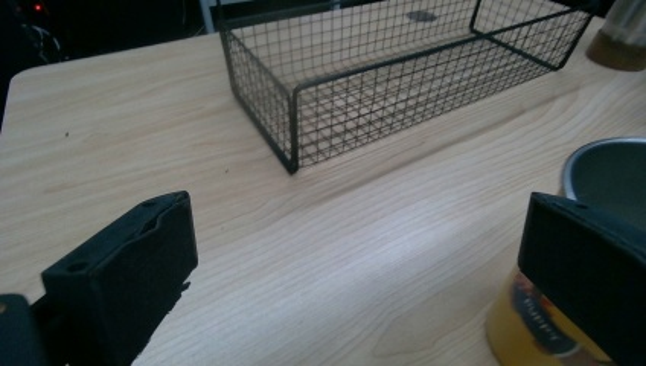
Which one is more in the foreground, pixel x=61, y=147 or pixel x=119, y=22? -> Pixel x=61, y=147 is nearer.
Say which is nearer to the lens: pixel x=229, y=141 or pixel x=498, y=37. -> Pixel x=229, y=141, I think.
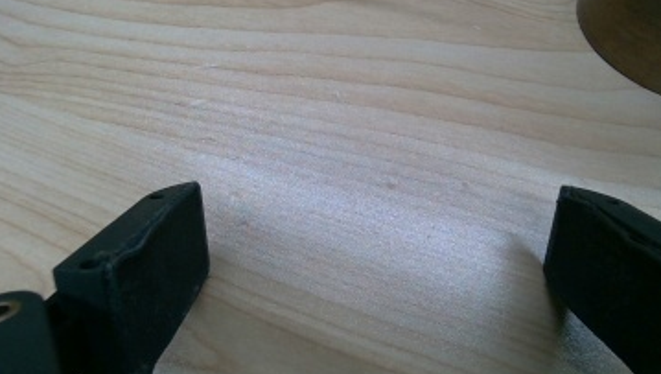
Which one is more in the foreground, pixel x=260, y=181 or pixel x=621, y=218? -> Pixel x=621, y=218 is nearer.
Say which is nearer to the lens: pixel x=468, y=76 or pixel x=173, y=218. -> Pixel x=173, y=218, I think.
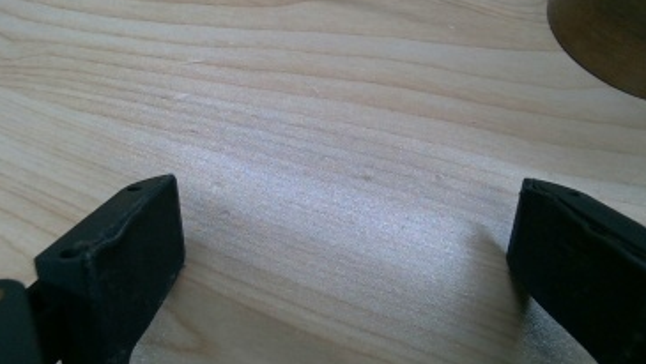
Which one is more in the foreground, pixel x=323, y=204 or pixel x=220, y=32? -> Pixel x=323, y=204 is nearer.
